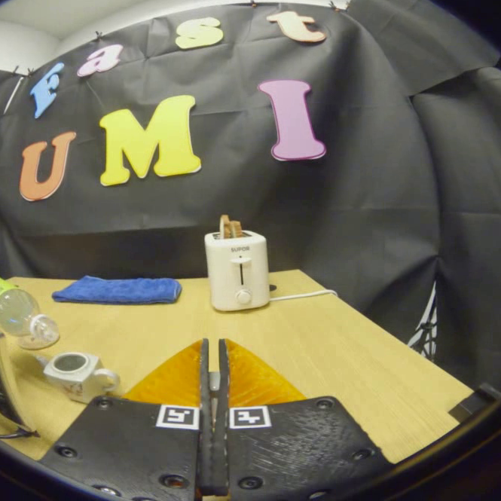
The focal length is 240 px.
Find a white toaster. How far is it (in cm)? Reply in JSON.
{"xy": [236, 258], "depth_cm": 46.2}
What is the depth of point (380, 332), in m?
0.290
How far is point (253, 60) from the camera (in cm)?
62.7
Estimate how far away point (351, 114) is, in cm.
57.1
